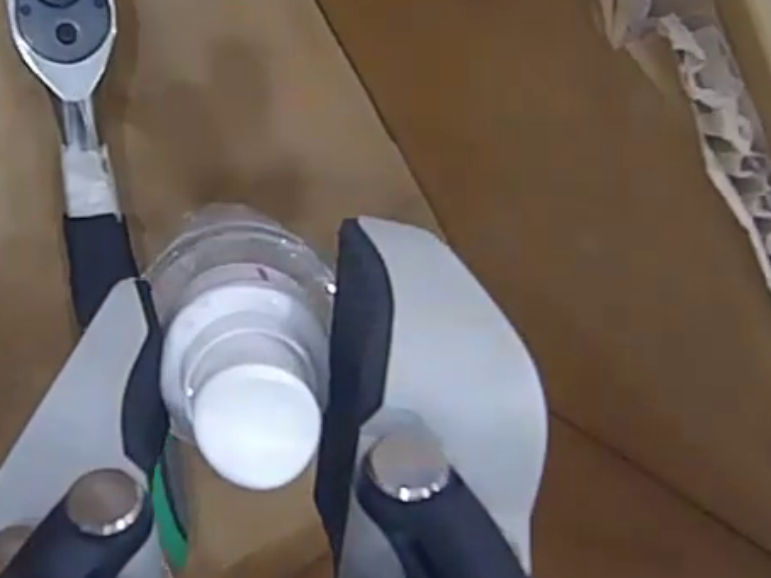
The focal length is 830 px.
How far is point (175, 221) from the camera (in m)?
0.262
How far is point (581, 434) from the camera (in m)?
0.275
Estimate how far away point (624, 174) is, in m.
0.162
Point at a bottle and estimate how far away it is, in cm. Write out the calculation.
Position in the image: (240, 289)
Edges: (163, 347), (326, 347)
Apparent span = 326 − 163 = 163 px
Physical span ≈ 2.3 cm
Depth = focal length × physical span / apparent span = 830 × 2.3 / 163 = 11.7 cm
